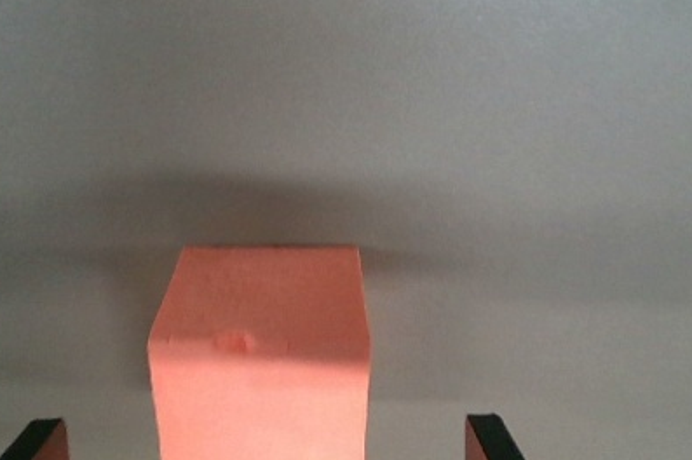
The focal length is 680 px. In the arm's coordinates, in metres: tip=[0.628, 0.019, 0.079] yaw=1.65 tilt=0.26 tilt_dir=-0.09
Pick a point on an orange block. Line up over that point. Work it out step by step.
Orange block: at (260, 337)
Going straight down, the gripper lands at: (277, 359)
Error right in the picture ~ -0.005 m
Error up in the picture ~ 0.002 m
Picture right, in the arm's axes = (cos(yaw), sin(yaw)) = (cos(1.65), sin(1.65)) = (-0.079, 0.997)
Picture up, in the arm's axes = (-sin(yaw), cos(yaw)) = (-0.997, -0.079)
Move = error right * picture right + error up * picture up = -0.005 * (-0.079, 0.997) + 0.002 * (-0.997, -0.079) = (-0.002, -0.005) m
Goal = tip + move = (0.628, 0.019) + (-0.002, -0.005) = (0.626, 0.014) m
Distance to move = sqrt((-0.002)**2 + (-0.005)**2) = 0.005 m
Lined up already (within 0.02 m)? 0.005 < 0.02, so yes
